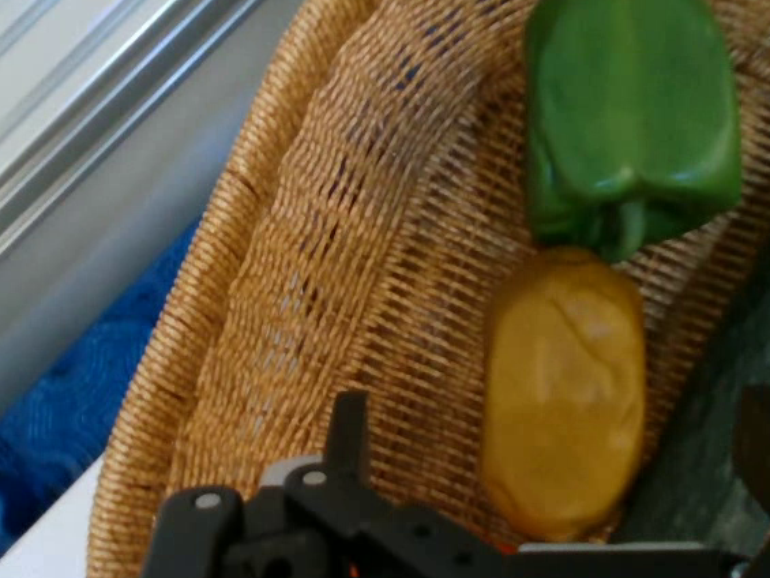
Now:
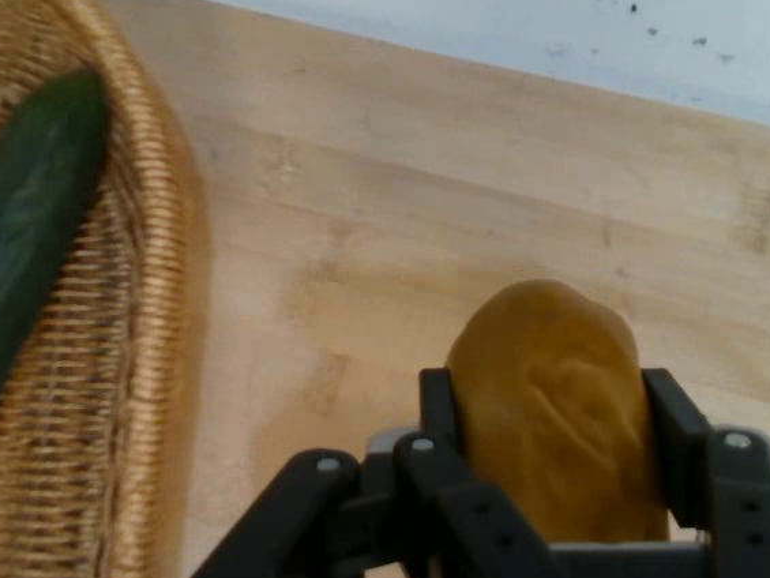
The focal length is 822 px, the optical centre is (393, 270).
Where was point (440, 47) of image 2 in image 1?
out of view
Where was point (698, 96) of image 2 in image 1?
out of view
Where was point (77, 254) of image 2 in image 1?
out of view
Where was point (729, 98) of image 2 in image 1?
out of view
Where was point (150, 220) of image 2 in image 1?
out of view
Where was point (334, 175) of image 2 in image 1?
out of view
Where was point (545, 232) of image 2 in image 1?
out of view
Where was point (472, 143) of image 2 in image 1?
out of view
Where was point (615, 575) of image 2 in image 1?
on the gripper
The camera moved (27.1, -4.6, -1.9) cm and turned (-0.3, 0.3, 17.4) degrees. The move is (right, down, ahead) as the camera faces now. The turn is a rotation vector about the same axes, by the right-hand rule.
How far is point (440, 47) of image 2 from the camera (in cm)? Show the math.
Match in image 1: out of view, so can't triangulate
Estimated depth ≈ 32.7 cm
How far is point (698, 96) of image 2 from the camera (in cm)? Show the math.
Match in image 1: out of view, so can't triangulate
Estimated depth ≈ 31.0 cm
